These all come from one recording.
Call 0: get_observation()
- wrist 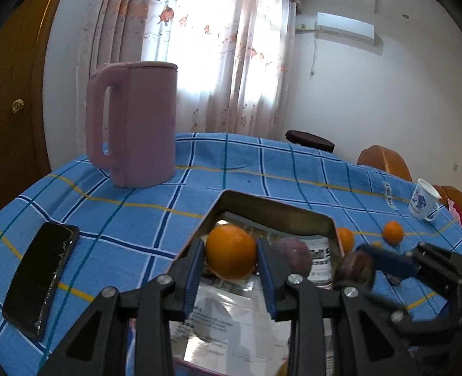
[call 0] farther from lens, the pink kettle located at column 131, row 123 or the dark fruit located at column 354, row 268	The pink kettle
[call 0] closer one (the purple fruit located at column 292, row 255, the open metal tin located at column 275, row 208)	The purple fruit
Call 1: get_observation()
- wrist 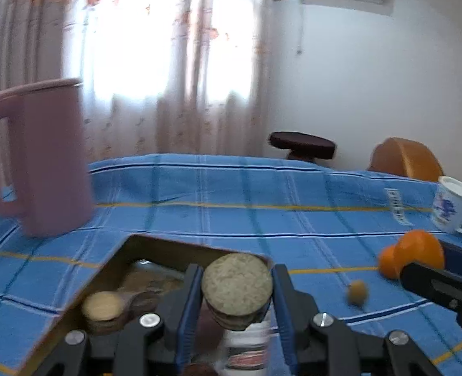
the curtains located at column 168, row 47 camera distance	123.3 centimeters
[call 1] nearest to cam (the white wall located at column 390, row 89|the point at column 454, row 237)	The point at column 454, row 237
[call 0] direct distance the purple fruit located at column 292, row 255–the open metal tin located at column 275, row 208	8.8 centimeters
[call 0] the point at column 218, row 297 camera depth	15.2 centimeters
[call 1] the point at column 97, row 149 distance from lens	100.2 centimeters
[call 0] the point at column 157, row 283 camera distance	7.2 centimeters
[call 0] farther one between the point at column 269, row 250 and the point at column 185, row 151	The point at column 185, row 151
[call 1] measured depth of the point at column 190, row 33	125.9 centimeters
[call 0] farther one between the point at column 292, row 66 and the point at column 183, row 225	The point at column 292, row 66
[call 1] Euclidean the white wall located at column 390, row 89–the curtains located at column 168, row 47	205.5 centimeters
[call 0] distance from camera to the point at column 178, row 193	30.1 centimeters
